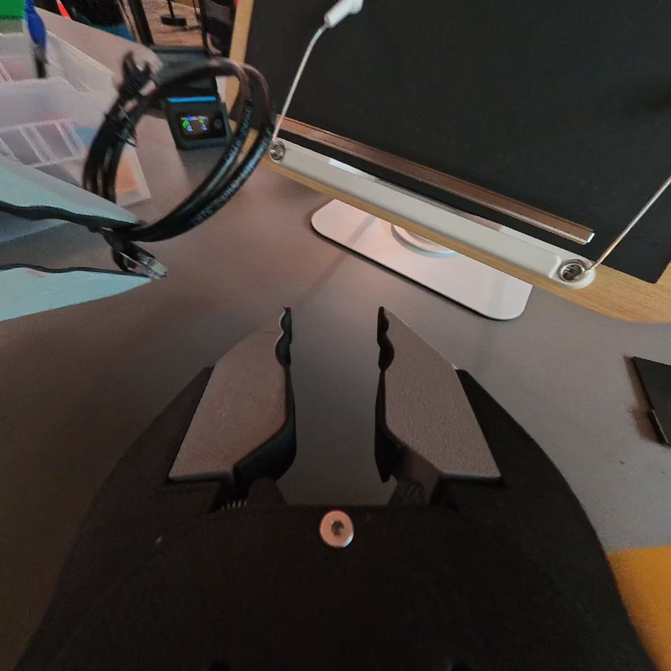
shallower of point (664, 587) and point (130, 309): Point (664, 587).
distance camera to point (84, 196): 5 inches.
measured depth of point (482, 429): 3 inches.
point (373, 73) depth from viewpoint: 7 inches.
point (205, 147) range from camera: 15 inches.
straight-line distance point (664, 587) to point (84, 196): 11 inches.
depth reading for point (423, 295): 10 inches.
